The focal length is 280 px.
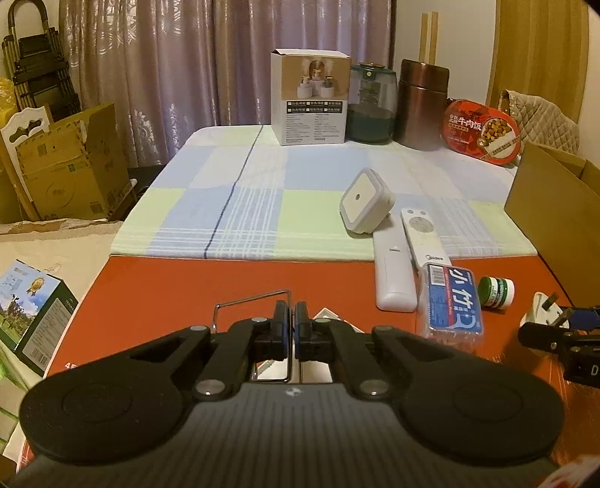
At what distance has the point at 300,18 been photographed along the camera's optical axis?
1045 mm

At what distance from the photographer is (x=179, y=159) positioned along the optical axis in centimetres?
48.2

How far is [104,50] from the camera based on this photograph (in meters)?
1.03

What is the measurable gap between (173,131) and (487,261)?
5.164 ft

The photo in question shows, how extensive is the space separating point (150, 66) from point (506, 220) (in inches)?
63.80

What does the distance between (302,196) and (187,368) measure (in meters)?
0.33

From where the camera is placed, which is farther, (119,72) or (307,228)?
(119,72)

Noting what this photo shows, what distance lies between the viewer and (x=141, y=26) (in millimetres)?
983

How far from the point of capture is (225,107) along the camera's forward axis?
4.217 ft

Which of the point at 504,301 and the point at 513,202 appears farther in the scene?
the point at 513,202

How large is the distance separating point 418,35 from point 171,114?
128.6 cm

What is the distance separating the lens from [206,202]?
14.62 inches

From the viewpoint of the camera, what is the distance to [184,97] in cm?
128.4

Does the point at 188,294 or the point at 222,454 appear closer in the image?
the point at 222,454

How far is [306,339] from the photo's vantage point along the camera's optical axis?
3.84 inches

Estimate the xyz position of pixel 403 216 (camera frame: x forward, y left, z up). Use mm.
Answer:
(330, -137, 28)

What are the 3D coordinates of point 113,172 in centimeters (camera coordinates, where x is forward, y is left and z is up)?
(93.7, 71.6, 26.6)
